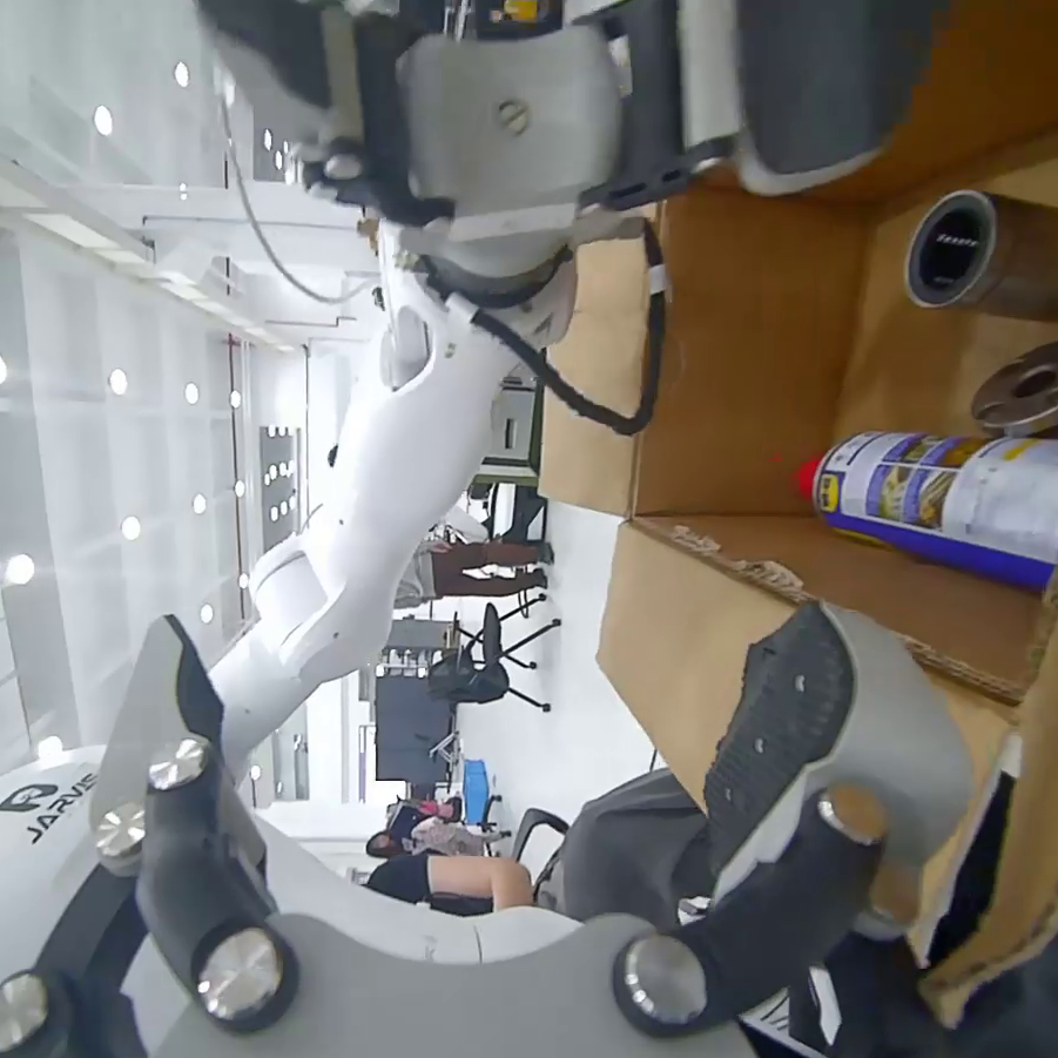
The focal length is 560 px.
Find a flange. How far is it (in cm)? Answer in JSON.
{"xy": [1040, 383], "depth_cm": 23.9}
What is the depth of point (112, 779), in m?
0.086
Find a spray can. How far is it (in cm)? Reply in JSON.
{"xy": [957, 496], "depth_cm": 24.6}
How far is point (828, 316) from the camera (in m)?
0.389
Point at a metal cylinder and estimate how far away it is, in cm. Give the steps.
Pixel: (1009, 265)
Edges: (1002, 316), (1016, 199)
Size in the image = sqrt((1016 - 1002)**2 + (316 - 199)**2) = 118 px
True size ~ 4.8 cm
Distance from the camera = focal length * true size / size in the image = 560 * 4.8 / 118 = 22.8 cm
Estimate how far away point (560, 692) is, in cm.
308.8
